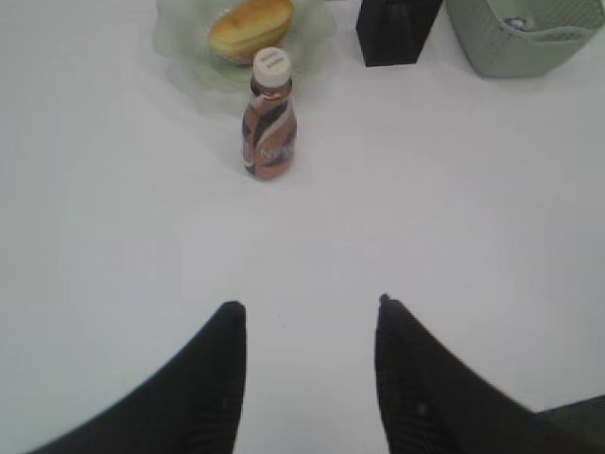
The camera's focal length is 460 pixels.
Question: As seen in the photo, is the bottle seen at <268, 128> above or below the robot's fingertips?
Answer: Above

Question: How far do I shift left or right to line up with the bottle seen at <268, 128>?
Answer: Left 3.7 centimetres

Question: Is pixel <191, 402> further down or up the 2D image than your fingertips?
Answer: Down

